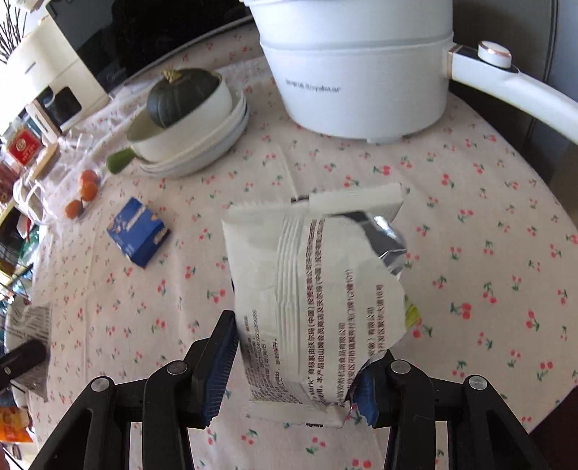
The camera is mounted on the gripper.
**Between pixel <360, 37> and pixel <406, 230>, what's the distance in inches? A rough figure will do. Number only.**
7

**What's the depth to pixel <447, 106> in inches? A rough figure will do. Number only.**
9

**is pixel <288, 120> nearer to camera compared to pixel <406, 230>
True or false?**
false

